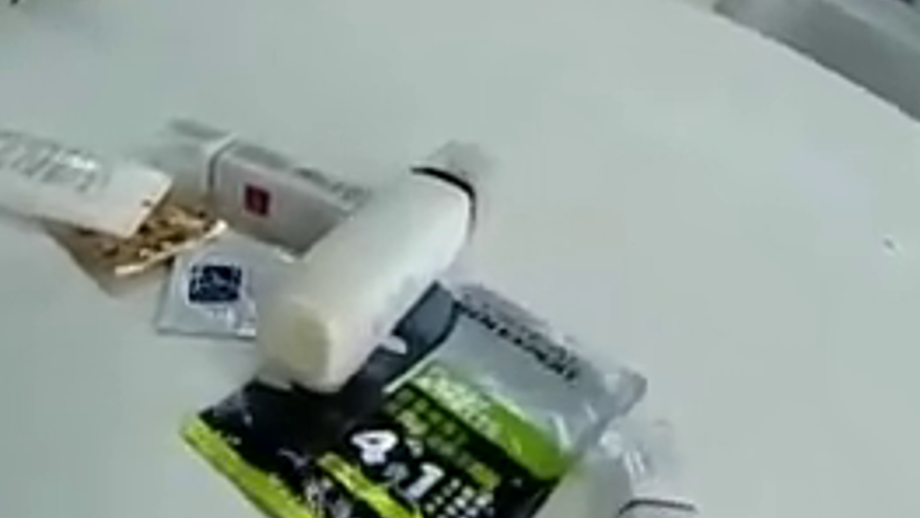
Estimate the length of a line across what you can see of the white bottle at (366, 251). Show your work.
Physical size ≈ 4.4 cm
Edges: (336, 225), (417, 297)
Size in pixels = √((417 - 336)² + (297 - 225)²) = 108 px
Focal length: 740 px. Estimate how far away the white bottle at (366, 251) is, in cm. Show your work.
Distance from the camera = focal length × physical size / size in pixels = 740 × 4.4 / 108 = 30.1 cm
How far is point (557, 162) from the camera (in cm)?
46.2
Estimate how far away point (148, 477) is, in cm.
23.6
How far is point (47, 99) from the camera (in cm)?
41.5
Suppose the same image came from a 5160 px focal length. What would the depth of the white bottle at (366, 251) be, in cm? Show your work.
Distance from the camera = focal length × physical size / size in pixels = 5160 × 4.4 / 108 = 210.2 cm
